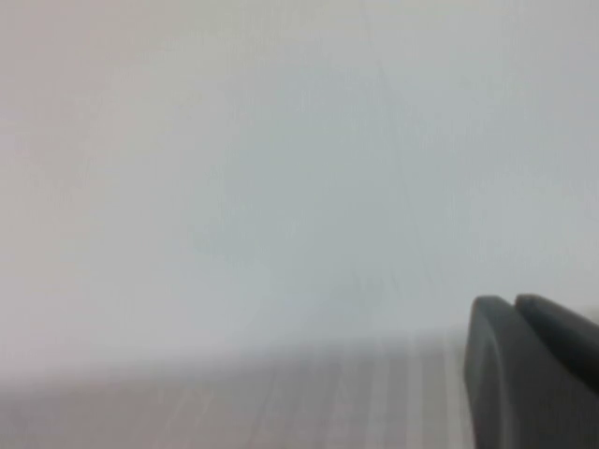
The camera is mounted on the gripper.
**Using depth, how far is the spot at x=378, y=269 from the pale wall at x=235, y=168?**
Around 21.4 cm, point to point.

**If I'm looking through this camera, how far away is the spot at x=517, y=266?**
About 66.7 cm from the camera.

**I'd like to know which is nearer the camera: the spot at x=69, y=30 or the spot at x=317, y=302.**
The spot at x=69, y=30 is in front.

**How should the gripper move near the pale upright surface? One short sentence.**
Move slowly and avoid bumping into it.

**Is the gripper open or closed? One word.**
Closed

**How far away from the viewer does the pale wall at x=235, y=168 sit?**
Looks like 66.1 cm.

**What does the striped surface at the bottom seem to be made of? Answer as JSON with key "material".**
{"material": "wood"}

